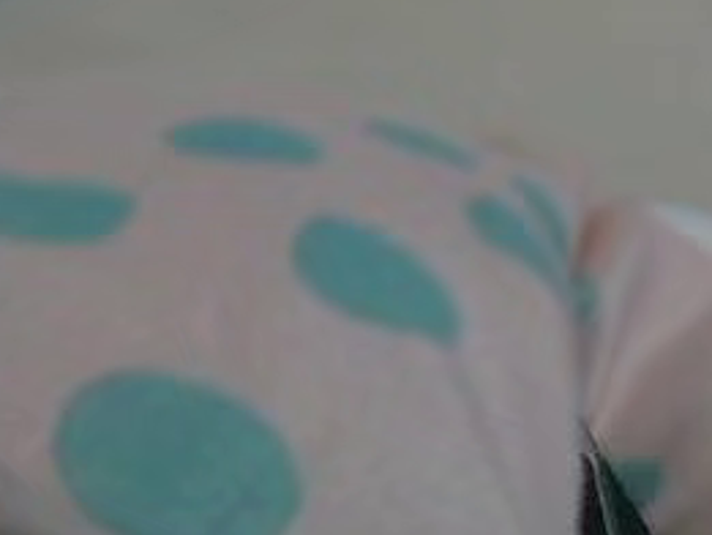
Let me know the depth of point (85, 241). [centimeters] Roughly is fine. 7cm
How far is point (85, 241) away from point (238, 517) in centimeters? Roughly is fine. 2cm
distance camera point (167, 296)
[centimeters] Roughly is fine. 7cm
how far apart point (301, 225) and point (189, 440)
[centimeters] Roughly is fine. 2cm
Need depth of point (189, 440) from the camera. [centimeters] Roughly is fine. 6cm
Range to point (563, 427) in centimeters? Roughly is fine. 8cm
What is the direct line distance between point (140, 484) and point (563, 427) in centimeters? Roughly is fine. 3cm
